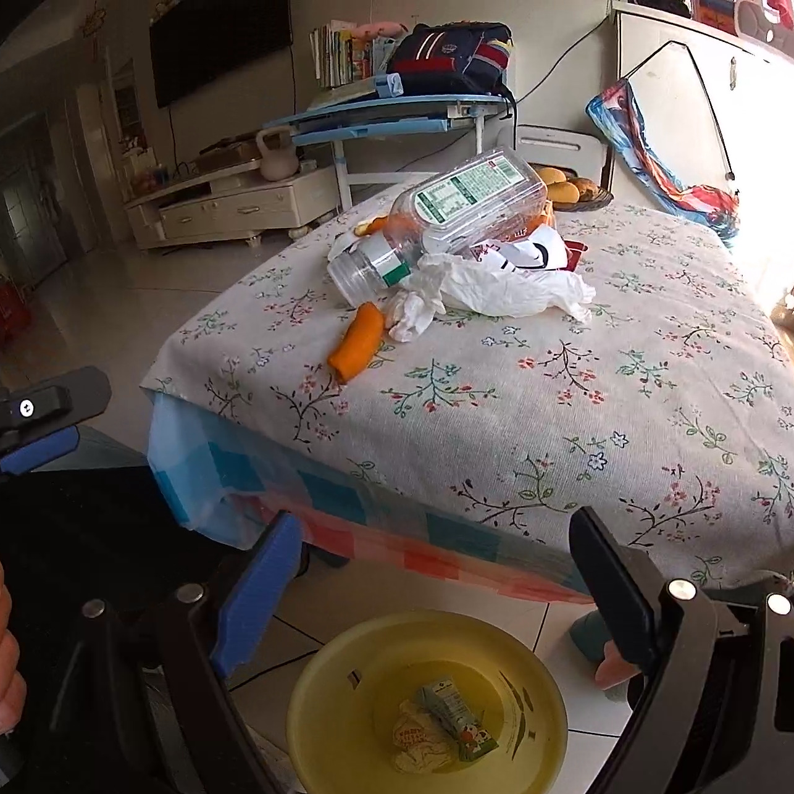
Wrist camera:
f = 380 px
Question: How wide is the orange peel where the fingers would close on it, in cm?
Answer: About 2.4 cm across.

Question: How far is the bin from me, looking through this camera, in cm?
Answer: 24.4 cm from the camera.

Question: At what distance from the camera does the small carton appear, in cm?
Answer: Looks like 34.6 cm.

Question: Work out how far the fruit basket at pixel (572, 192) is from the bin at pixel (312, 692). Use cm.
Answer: I get 61.1 cm.

